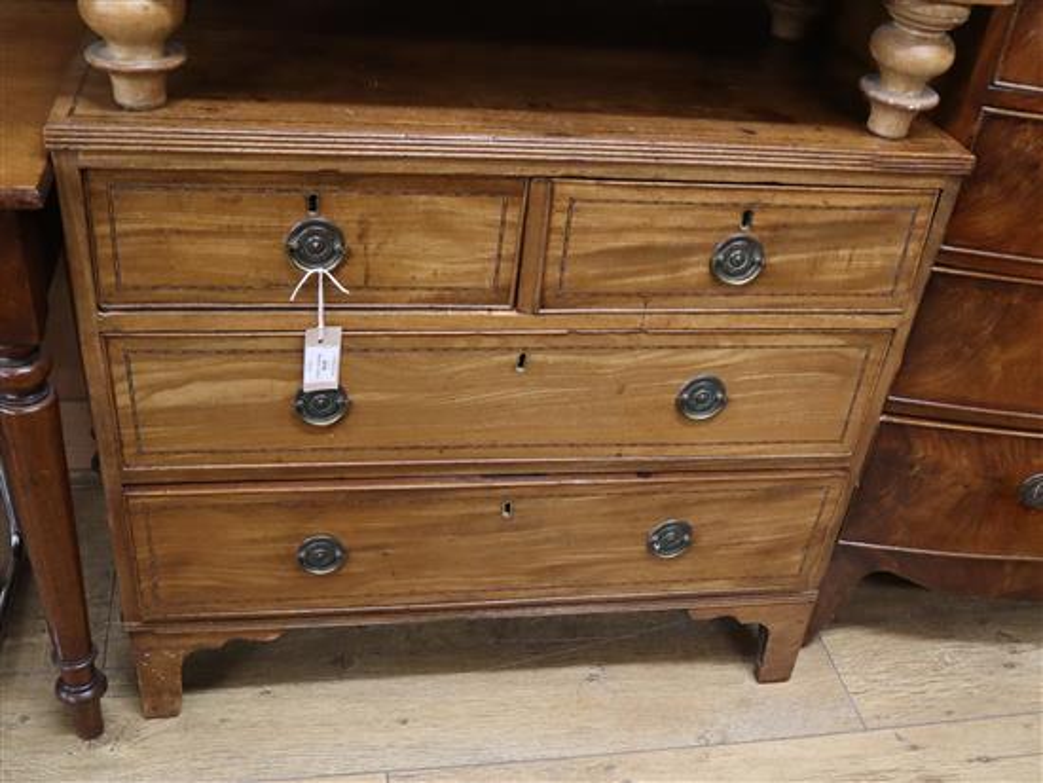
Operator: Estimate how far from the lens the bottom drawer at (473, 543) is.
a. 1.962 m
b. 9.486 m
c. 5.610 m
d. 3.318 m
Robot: a
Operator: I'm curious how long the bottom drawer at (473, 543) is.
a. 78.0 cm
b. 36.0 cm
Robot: a
